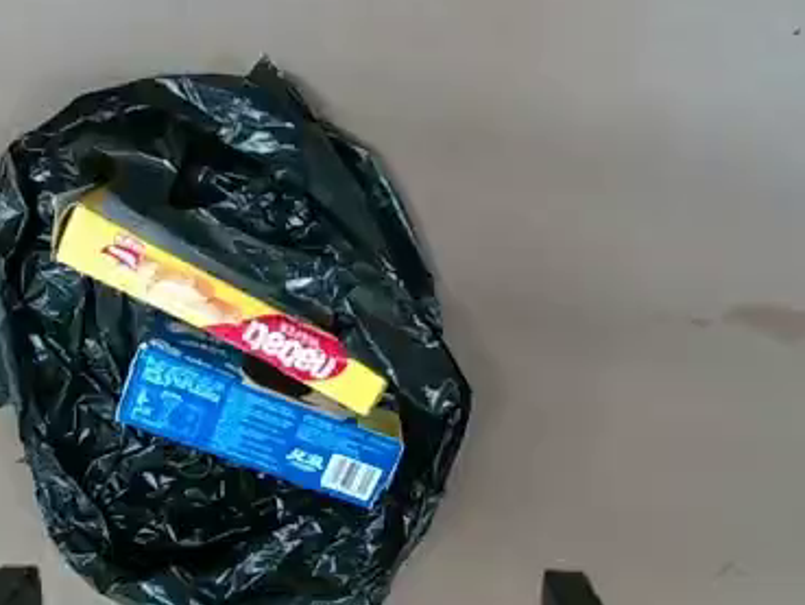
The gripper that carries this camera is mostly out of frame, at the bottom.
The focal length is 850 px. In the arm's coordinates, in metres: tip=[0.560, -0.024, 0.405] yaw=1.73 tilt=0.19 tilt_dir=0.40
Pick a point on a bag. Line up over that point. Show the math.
Bag: pixel (262, 571)
Spot straight below the gripper: (308, 214)
Gap right in the image ~ -0.036 m
Gap up in the image ~ -0.247 m
Image right, in the arm's axes = (cos(yaw), sin(yaw)) = (cos(1.73), sin(1.73)) = (-0.159, 0.987)
Image up, in the arm's axes = (-sin(yaw), cos(yaw)) = (-0.987, -0.159)
Move = gap right * image right + gap up * image up = -0.036 * (-0.159, 0.987) + (-0.247) * (-0.987, -0.159) = (0.250, 0.004) m
Target = tip + move = (0.560, -0.024) + (0.250, 0.004) = (0.810, -0.020) m
Distance to move = sqrt(0.250**2 + 0.004**2) = 0.250 m
Already lined up (within 0.02 m)? 0.250 >= 0.02, so no
